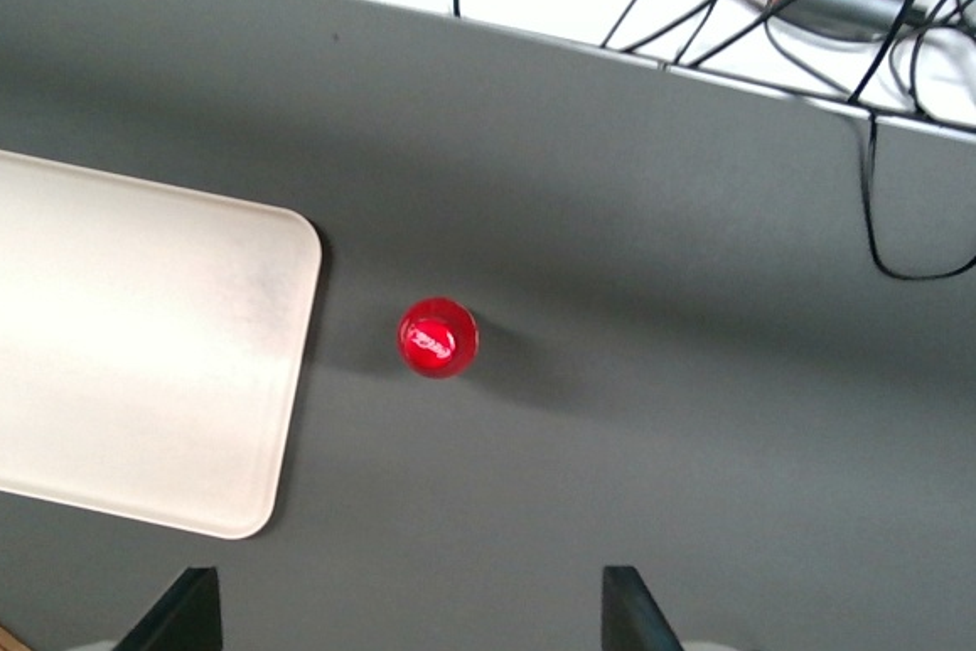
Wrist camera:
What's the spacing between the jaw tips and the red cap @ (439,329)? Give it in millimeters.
194
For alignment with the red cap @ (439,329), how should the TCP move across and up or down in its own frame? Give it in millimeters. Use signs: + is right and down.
(6, -43)
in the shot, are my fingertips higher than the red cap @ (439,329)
no
